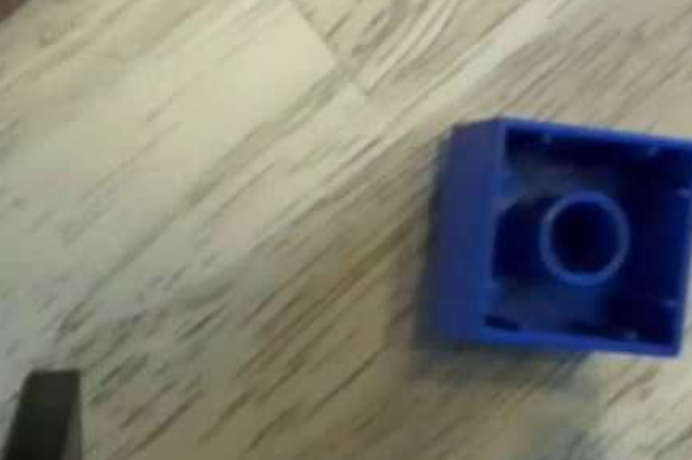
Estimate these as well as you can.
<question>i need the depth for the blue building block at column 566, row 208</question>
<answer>0.167 metres</answer>
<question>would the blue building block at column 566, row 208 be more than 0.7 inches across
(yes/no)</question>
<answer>yes</answer>
